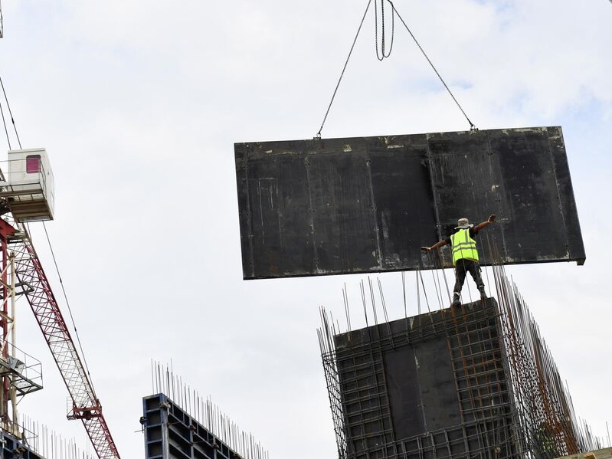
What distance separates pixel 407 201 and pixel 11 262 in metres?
29.6

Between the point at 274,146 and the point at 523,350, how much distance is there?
7.06m

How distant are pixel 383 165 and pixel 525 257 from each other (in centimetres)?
369

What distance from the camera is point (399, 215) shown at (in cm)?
2606

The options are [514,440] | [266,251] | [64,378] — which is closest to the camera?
[514,440]

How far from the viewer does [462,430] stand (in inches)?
859

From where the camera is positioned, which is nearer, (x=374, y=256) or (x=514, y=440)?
(x=514, y=440)

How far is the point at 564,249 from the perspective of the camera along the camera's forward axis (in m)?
25.9

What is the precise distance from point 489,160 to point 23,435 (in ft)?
88.1

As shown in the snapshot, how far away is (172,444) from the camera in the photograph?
22713mm

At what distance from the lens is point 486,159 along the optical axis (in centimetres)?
2660

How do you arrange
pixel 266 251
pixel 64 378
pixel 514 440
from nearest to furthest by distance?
pixel 514 440 < pixel 266 251 < pixel 64 378

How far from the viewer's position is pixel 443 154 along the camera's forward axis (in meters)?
26.6

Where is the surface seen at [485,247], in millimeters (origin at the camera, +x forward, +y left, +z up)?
(25856, -3828, -376)

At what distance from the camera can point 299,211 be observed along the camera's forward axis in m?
25.8

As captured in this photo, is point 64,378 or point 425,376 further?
point 64,378

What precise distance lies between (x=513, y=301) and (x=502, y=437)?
11.2 feet

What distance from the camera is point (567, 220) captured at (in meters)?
26.1

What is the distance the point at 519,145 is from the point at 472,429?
24.8 ft

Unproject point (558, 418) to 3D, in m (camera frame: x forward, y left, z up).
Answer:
(25.38, -5.29, -3.97)

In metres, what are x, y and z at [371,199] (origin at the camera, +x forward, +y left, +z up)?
(26.13, -1.40, 0.64)

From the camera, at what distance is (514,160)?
26.5 m

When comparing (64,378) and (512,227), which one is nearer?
(512,227)
